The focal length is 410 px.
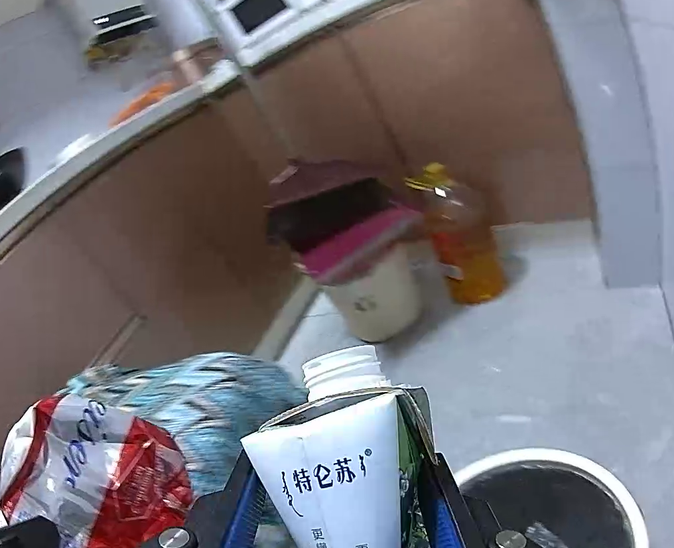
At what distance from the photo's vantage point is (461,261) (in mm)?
944

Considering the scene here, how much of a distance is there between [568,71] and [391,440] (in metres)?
0.772

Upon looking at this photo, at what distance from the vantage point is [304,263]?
2.968ft

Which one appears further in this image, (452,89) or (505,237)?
(505,237)

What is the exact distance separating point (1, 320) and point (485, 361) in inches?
39.35

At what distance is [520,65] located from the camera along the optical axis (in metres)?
0.776

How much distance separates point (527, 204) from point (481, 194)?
12.3 cm

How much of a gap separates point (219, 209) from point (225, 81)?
38.9cm

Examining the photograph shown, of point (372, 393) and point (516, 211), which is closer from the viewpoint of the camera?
point (372, 393)

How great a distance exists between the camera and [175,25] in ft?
5.053

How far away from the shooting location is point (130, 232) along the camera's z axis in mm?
871

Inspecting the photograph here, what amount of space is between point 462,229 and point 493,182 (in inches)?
8.07

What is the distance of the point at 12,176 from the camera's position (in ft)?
2.625

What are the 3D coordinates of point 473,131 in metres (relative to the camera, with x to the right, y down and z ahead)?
(0.327, -0.363, 0.927)

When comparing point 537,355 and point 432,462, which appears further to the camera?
point 537,355

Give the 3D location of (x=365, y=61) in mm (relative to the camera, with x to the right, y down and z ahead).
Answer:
(67, -531, 914)

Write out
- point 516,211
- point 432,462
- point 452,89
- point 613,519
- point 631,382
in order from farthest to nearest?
point 516,211, point 452,89, point 631,382, point 613,519, point 432,462

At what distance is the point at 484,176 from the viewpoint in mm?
991

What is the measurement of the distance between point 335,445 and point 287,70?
1.095 metres

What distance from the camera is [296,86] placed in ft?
3.362

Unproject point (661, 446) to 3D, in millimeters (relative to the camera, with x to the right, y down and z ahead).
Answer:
(540, 250, 472)

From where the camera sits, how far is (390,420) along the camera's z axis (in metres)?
0.092

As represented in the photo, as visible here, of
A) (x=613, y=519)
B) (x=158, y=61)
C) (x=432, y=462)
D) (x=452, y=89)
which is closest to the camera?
(x=432, y=462)
